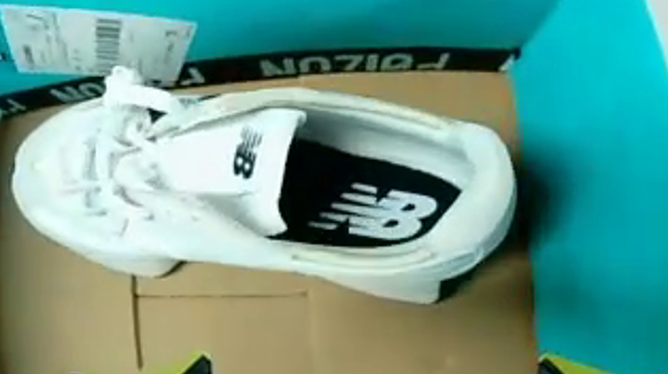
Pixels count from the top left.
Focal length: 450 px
What's the minimum gripper opening that fits around the white shoe at [264, 194]? Use a full sentence. Answer: The real-world width of the white shoe at [264, 194] is close to 2.8 in.
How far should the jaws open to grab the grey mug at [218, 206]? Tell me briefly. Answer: I can't see the grey mug here.
